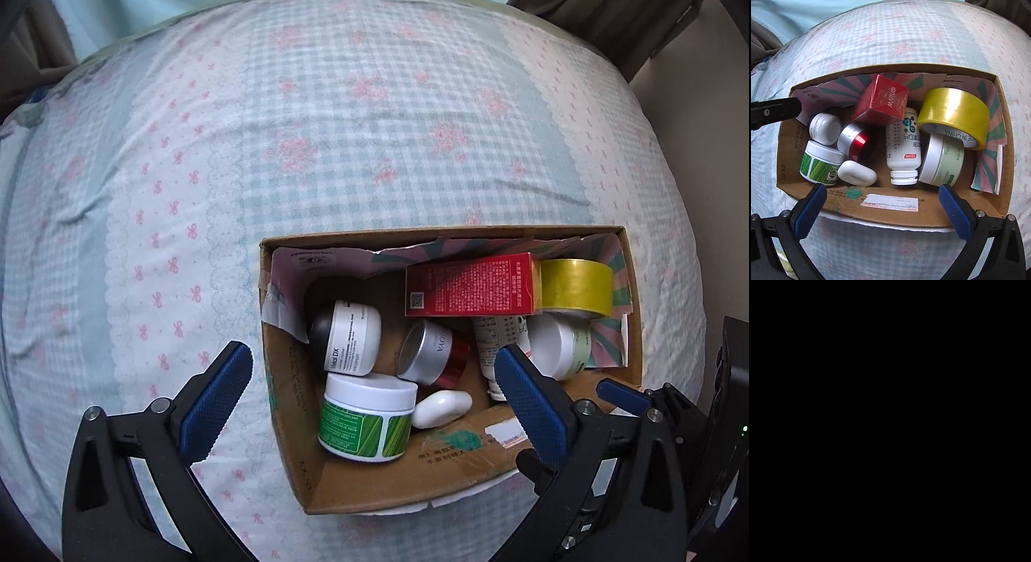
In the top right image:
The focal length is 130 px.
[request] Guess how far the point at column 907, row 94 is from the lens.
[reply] Depth: 142 mm.
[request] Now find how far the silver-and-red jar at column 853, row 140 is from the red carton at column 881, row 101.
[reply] About 74 mm apart.
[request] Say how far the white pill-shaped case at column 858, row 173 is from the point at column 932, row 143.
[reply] The distance is about 107 mm.
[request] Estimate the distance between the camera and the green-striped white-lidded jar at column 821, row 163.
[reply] About 165 mm.
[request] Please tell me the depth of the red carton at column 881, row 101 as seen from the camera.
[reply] Around 129 mm.
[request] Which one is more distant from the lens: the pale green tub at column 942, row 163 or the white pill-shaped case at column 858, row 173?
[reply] The white pill-shaped case, I'd say.
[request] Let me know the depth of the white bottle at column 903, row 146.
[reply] Around 165 mm.
